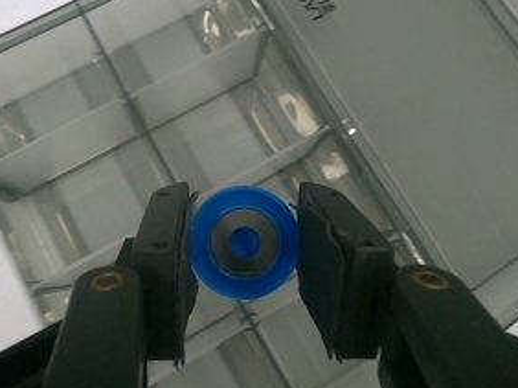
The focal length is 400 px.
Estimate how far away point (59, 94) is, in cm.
19.9
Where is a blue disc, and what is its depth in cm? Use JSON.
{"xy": [256, 241], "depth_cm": 9.5}
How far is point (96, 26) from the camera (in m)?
0.18
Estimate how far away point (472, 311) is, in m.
0.05
